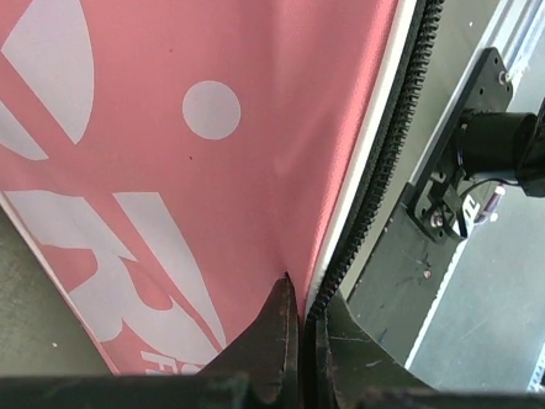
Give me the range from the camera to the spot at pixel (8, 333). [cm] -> ~23.3 centimeters
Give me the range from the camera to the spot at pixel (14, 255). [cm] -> ~23.1 centimeters
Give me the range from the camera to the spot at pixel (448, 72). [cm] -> ~44.0 centimeters
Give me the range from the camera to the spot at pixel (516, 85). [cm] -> ~52.7 centimeters
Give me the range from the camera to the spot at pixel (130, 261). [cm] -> ~21.1 centimeters
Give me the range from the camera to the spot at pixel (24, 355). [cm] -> ~23.9 centimeters
